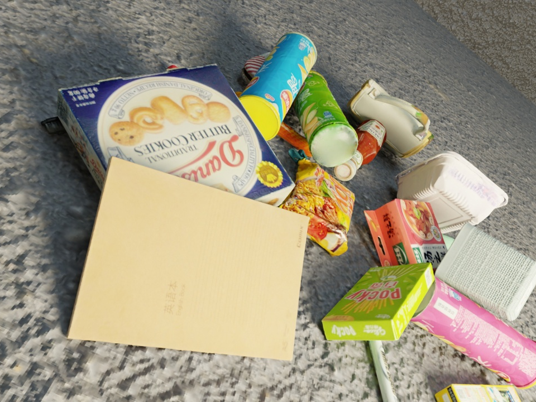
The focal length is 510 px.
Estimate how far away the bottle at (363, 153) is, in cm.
87.1
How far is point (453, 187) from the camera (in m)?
0.816
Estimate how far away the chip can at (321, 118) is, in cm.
80.3
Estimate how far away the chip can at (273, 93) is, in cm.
76.5
